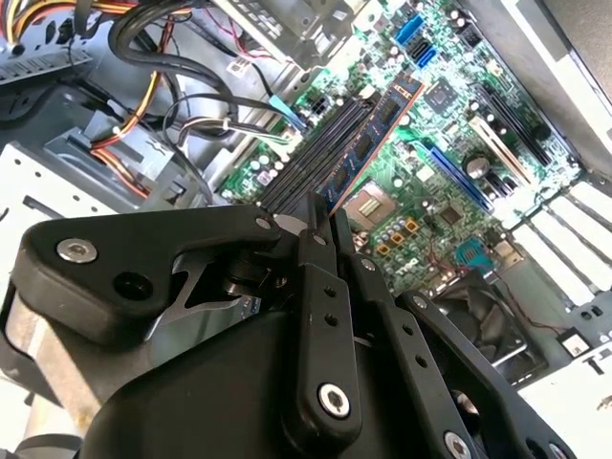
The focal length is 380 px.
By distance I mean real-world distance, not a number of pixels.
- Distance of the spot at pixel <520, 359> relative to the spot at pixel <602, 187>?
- 6.9 inches
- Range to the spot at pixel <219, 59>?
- 12.0 inches
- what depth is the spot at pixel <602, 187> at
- 13.0 inches
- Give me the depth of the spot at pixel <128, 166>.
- 13.2 inches
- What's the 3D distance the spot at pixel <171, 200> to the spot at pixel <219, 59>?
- 4.9 inches
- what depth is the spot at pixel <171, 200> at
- 13.0 inches
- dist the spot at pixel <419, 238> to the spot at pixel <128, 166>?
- 11.2 inches
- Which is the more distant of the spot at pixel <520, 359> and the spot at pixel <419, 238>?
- The spot at pixel <419, 238>
